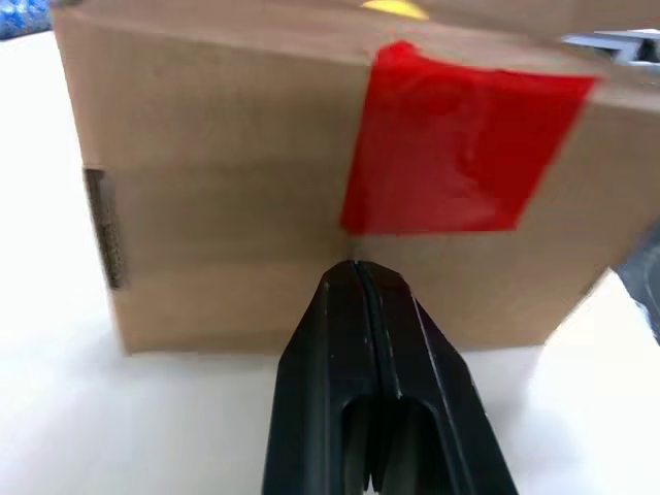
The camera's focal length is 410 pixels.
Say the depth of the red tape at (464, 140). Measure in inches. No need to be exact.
Depth: 3 in.
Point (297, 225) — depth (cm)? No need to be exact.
Looks like 9 cm.
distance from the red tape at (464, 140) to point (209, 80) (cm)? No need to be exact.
About 5 cm apart.
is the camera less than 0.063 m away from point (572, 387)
no
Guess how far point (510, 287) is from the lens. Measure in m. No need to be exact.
Approximately 0.11 m.
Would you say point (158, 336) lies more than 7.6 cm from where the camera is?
yes
